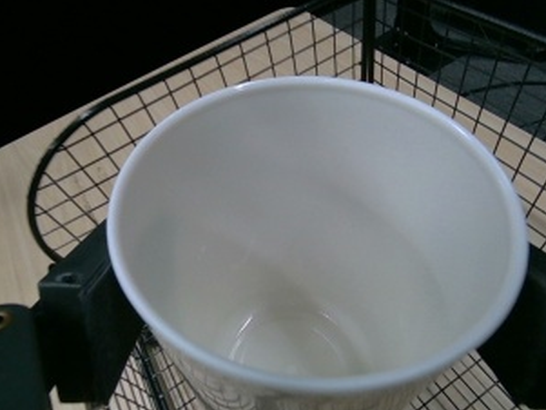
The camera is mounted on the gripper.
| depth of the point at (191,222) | 10 cm |
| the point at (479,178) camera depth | 8 cm |
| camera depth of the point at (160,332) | 5 cm |
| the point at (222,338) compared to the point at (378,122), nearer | the point at (378,122) |
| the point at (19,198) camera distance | 37 cm |
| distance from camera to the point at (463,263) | 8 cm |
